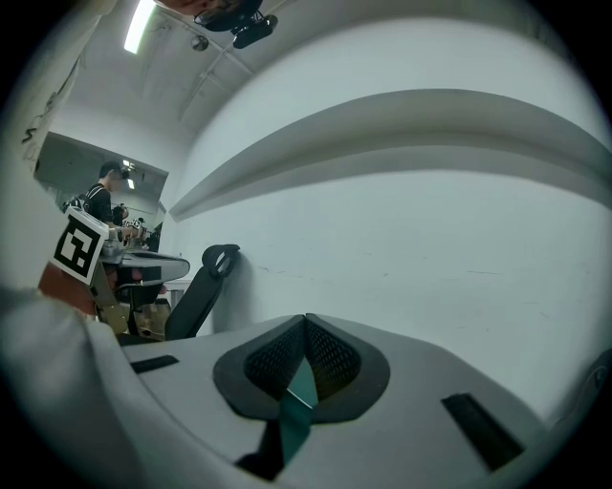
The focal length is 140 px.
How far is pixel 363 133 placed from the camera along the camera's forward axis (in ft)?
1.317

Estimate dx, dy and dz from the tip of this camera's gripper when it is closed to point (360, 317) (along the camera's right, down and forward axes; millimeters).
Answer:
(156, 153, 256)

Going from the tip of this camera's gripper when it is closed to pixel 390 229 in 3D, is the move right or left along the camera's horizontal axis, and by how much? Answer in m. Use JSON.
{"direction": "right", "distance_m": 0.236}

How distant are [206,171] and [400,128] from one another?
3.582 feet

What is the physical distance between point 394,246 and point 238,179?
907 millimetres

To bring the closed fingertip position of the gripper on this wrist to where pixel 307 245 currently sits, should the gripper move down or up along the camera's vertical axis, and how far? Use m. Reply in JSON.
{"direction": "up", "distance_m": 0.045}

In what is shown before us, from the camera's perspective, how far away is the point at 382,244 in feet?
1.198

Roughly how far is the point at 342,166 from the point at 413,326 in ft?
1.747

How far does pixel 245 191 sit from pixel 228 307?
65.7 centimetres

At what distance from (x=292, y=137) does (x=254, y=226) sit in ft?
1.382

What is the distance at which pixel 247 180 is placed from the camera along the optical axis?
30.64 inches

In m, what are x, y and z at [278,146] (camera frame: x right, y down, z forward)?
(-0.114, -0.401, 0.524)

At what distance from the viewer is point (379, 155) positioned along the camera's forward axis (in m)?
0.399

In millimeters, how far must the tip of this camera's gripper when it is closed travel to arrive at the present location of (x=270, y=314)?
501

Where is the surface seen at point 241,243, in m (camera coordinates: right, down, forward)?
(-0.333, -0.003, 0.703)

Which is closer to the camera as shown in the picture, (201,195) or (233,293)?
(233,293)

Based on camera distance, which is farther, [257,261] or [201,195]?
[201,195]

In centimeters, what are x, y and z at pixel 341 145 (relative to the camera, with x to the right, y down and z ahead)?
(13.4, -37.2, 47.6)

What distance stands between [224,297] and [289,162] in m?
0.790

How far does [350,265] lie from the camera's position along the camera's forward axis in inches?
15.91

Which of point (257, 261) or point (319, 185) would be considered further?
point (257, 261)

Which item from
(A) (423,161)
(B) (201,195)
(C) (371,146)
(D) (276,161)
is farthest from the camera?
(B) (201,195)

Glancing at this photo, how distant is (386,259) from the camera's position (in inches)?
13.91

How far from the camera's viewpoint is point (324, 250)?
45.5 centimetres

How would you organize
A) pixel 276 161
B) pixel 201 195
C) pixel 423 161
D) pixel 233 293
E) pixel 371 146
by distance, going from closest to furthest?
pixel 423 161
pixel 371 146
pixel 276 161
pixel 233 293
pixel 201 195

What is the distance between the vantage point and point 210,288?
1.536ft

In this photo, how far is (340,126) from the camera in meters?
0.393
